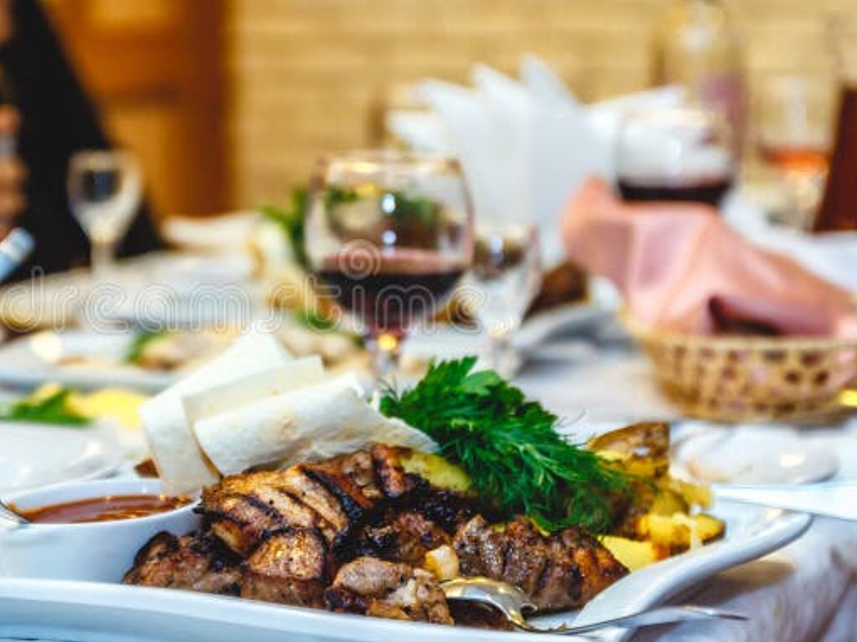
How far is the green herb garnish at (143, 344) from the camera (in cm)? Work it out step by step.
Edge pixels: (125, 360), (160, 329)
Real span: about 2.4 cm
Apparent span = sqrt((160 - 125)^2 + (360 - 329)^2) = 47 px
Focal length: about 3110 px
Depth = focal length * real span / apparent span = 3110 * 2.4 / 47 = 158.8 cm
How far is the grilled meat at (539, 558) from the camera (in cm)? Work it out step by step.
Edge pixels: (453, 546), (626, 574)
Real span: about 6.5 cm
Apparent span = sqrt((626 - 453)^2 + (574 - 546)^2) = 175 px
Depth = focal length * real span / apparent span = 3110 * 6.5 / 175 = 115.5 cm
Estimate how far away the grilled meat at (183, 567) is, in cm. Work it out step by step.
Edge pixels: (127, 572), (241, 584)
Real span: about 4.2 cm
Apparent span = sqrt((241 - 127)^2 + (584 - 572)^2) = 115 px
Depth = focal length * real span / apparent span = 3110 * 4.2 / 115 = 113.6 cm
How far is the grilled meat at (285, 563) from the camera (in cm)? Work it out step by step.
Edge pixels: (242, 571), (329, 571)
Real span: about 3.2 cm
Apparent span = 329 - 242 = 87 px
Depth = focal length * real span / apparent span = 3110 * 3.2 / 87 = 114.4 cm
